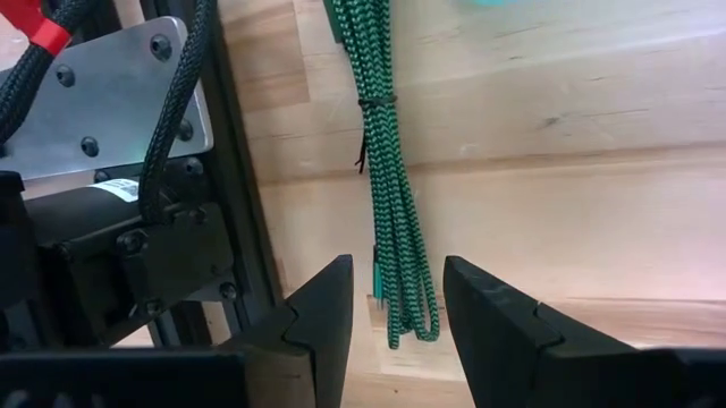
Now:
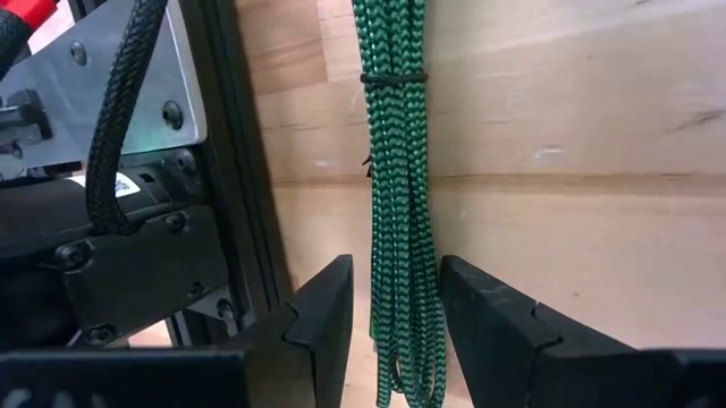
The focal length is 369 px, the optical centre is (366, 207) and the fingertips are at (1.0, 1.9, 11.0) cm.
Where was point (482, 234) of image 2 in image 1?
[433, 206]
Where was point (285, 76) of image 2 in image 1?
[271, 97]
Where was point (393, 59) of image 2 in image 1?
[378, 87]
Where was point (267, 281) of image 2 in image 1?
[260, 265]
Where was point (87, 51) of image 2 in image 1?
[76, 74]
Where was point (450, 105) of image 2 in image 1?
[405, 118]
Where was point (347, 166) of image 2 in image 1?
[328, 164]
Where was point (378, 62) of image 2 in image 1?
[371, 90]
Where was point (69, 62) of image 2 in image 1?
[57, 84]
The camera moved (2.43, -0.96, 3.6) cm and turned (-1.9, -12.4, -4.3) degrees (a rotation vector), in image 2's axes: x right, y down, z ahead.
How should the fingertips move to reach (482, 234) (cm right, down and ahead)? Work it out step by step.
Same point in image 1: (433, 206)
Lens distortion: small
With the camera's turn undone = (433, 206) rotated by (1.9, 12.4, 4.3) degrees = (521, 202)
Disparity in x = 521 - 482 = 39 px
Pixels from centre = 521 - 366 = 155 px
Depth = (focal length * move right - pixels from centre * move ahead) / disparity = (369 * 2.43 - 155 * 3.6) / 39 = (896.67 - 558) / 39 = 338.67 / 39 = 8.7 cm
Right of the camera = (x - centre x) * depth / focal length = (482 - 366) * 8.7 / 369 = 2.7 cm
Down from the camera = (y - centre y) * depth / focal length = (234 - 207) * 8.7 / 369 = 0.6 cm
Offset = (right, down, depth) - fingertips = (2.7, 0.6, 8.7) - (1.0, 1.9, 11.0) = (1.7, -1.3, -2.3) cm
Between the fingers? no
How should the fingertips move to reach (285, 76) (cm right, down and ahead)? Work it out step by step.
Same point in image 1: (271, 97)
Lens distortion: small
With the camera's turn undone = (271, 97) rotated by (1.9, 12.4, 4.3) degrees = (361, 83)
Disparity in x = 361 - 285 = 76 px
Pixels from centre = 361 - 366 = -5 px
Depth = (focal length * move right - pixels from centre * move ahead) / disparity = (369 * 2.43 - (-5) * 3.6) / 76 = (896.67 - (-18)) / 76 = 914.67 / 76 = 12.0 cm
Right of the camera = (x - centre x) * depth / focal length = (285 - 366) * 12.0 / 369 = -2.6 cm
Down from the camera = (y - centre y) * depth / focal length = (76 - 207) * 12.0 / 369 = -4.3 cm
Offset = (right, down, depth) - fingertips = (-2.6, -4.3, 12.0) - (1.0, 1.9, 11.0) = (-3.6, -6.2, 1.0) cm
Between the fingers? no
